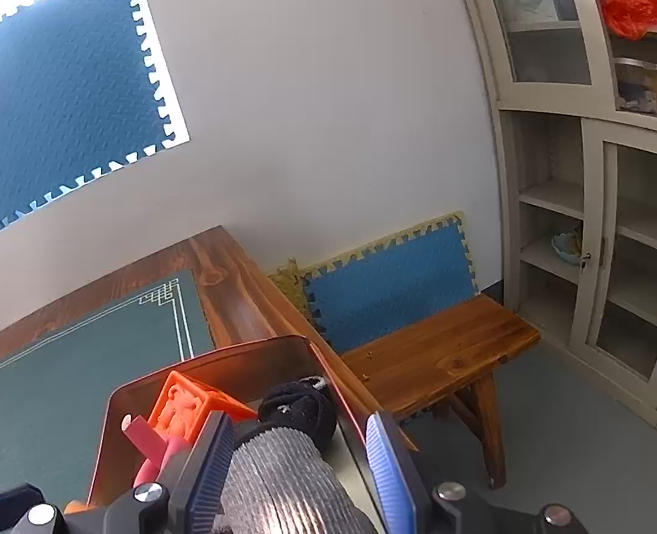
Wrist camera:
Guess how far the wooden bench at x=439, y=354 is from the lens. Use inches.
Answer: 30.3
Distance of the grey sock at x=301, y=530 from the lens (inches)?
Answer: 4.2
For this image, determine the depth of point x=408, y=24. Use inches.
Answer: 36.7
